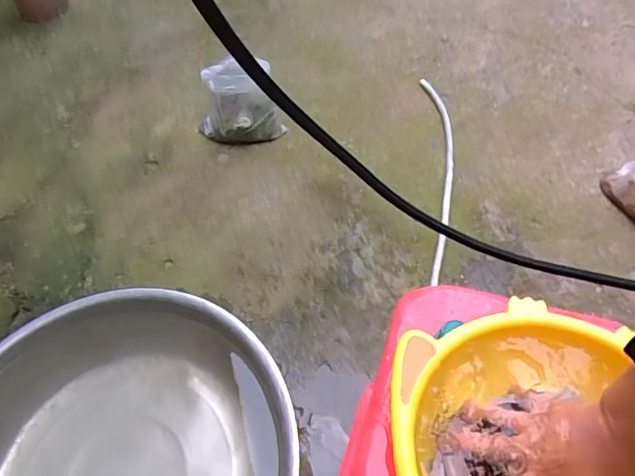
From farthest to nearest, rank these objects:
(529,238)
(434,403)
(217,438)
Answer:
(529,238) → (217,438) → (434,403)

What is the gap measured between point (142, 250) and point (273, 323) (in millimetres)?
400

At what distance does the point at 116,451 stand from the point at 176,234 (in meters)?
0.550

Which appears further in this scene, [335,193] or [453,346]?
[335,193]

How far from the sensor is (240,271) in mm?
1225

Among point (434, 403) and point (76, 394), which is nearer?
point (434, 403)

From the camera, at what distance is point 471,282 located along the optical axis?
46.83 inches

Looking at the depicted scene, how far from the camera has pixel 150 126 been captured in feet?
4.965

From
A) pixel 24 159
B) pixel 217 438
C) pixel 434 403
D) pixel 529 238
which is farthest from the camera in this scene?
pixel 24 159

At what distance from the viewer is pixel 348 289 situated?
1171mm

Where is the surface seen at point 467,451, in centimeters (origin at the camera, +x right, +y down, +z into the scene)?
(13.3, 19.0, 44.6)

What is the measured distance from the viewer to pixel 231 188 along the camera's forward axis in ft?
4.424

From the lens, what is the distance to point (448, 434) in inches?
17.64

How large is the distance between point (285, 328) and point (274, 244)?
0.225 metres

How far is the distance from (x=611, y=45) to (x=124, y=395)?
173.4 cm

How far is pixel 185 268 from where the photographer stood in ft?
4.071

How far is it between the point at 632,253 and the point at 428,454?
100.1 cm

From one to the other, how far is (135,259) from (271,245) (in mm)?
341

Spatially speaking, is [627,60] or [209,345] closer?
[209,345]

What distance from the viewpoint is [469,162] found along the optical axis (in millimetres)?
1345

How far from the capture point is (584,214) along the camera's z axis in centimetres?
122.3

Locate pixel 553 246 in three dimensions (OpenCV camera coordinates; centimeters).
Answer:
(58.1, 2.0, 124.0)

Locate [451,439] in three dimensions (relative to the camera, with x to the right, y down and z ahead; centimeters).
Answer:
(11.8, 17.9, 44.5)
